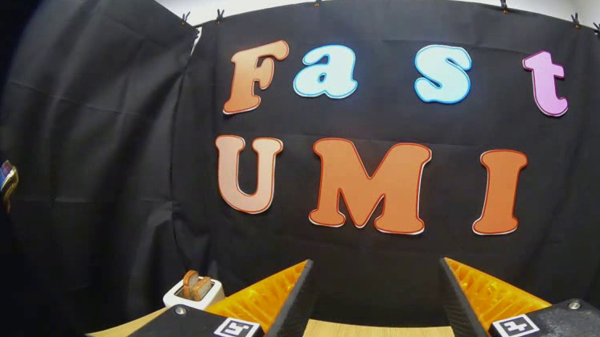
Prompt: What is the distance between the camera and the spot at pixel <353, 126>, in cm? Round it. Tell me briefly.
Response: Maybe 79cm.

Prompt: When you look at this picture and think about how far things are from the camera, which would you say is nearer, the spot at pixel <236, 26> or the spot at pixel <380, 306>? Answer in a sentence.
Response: The spot at pixel <380, 306> is nearer the lens.

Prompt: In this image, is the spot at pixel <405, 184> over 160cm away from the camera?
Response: No.

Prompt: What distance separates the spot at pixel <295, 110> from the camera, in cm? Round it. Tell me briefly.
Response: Approximately 87cm.

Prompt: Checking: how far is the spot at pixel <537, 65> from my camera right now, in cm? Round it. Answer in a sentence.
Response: Its depth is about 55cm.

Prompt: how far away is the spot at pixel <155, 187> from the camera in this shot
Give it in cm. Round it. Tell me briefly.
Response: Roughly 105cm.

